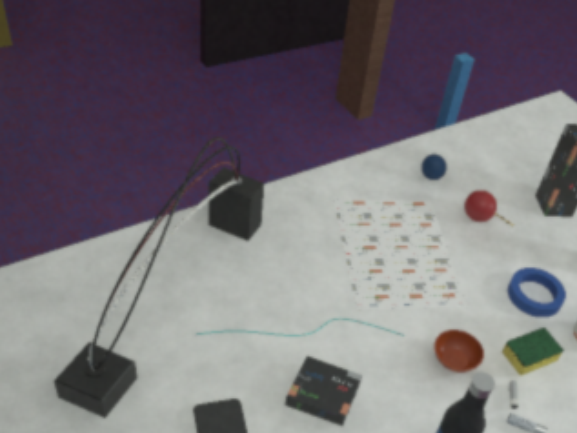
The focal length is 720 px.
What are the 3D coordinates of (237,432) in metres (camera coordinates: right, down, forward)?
(-0.077, 0.319, 1.059)

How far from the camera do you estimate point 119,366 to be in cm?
108.5

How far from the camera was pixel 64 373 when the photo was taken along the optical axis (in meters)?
1.07

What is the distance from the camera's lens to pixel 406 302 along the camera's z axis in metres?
1.29

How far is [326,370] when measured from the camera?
1134 millimetres

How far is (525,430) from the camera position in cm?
109.3

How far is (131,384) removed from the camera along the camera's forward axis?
1115mm

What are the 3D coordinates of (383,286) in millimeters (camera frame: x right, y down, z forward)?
(173, 128, 1315)

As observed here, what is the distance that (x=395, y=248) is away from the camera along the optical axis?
1.39 meters

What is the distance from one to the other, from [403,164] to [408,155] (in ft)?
0.13

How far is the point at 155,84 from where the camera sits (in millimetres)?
2903

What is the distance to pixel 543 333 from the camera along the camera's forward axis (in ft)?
3.99

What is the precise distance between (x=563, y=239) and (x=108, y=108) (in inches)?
71.82

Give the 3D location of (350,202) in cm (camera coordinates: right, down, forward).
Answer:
(12.7, -2.8, 148.2)
